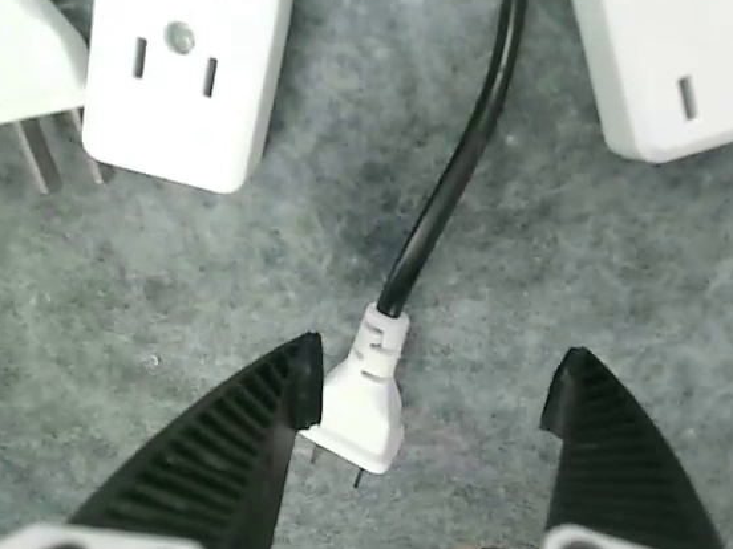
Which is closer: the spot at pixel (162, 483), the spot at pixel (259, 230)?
The spot at pixel (162, 483) is closer.
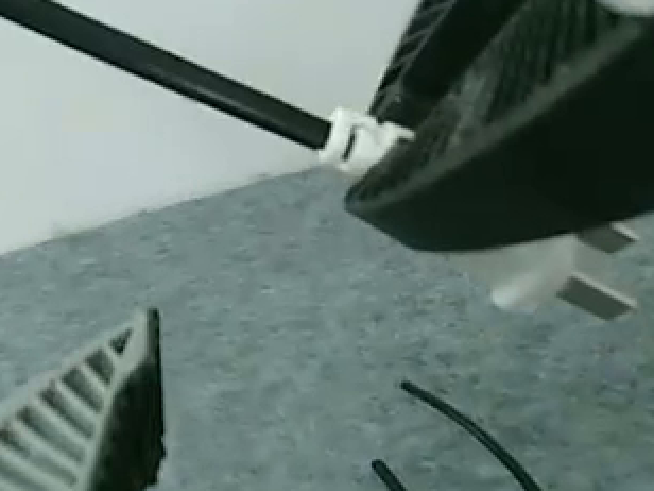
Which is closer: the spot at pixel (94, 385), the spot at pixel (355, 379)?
The spot at pixel (94, 385) is closer.
